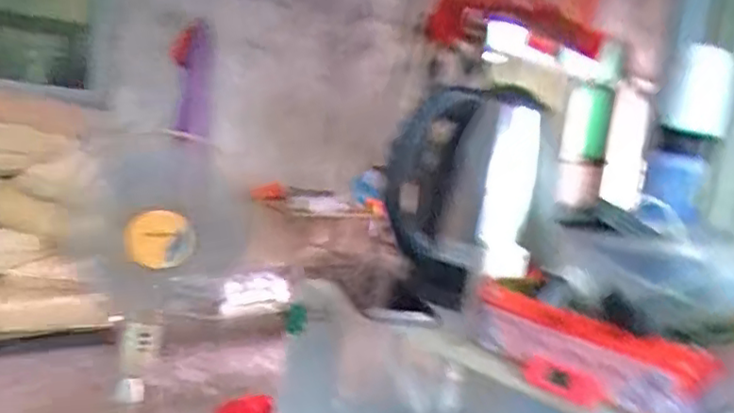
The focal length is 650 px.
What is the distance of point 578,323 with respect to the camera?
18.76 inches

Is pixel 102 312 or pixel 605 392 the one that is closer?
pixel 605 392

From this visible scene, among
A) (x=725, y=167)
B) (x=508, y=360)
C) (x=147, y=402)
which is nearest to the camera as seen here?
(x=508, y=360)

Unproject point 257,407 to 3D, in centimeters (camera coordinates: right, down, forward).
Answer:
(-12.9, 23.6, 75.7)

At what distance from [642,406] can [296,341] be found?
37.2 centimetres

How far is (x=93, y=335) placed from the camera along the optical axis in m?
2.627

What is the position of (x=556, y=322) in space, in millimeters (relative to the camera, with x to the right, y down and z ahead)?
(142, 87, 485)

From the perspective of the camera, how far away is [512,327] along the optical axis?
0.501m

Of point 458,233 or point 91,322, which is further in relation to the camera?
point 91,322

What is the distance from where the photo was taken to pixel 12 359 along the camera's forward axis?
8.009 ft

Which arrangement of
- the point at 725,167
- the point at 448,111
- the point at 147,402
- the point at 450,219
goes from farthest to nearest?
the point at 147,402, the point at 725,167, the point at 450,219, the point at 448,111

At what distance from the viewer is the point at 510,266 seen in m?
0.663

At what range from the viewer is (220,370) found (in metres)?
2.676

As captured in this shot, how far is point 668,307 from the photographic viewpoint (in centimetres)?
53.3

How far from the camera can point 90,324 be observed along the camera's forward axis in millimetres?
2613

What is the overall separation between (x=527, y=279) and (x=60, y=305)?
250.0 cm

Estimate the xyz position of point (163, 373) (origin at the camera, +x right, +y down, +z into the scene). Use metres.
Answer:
(-0.817, 0.673, 2.594)

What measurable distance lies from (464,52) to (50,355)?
2212 mm

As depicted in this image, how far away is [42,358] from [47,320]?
0.788 ft

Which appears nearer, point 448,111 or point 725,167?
point 448,111

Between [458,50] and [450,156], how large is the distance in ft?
0.797

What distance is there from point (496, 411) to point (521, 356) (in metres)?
0.360

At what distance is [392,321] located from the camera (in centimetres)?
58.0
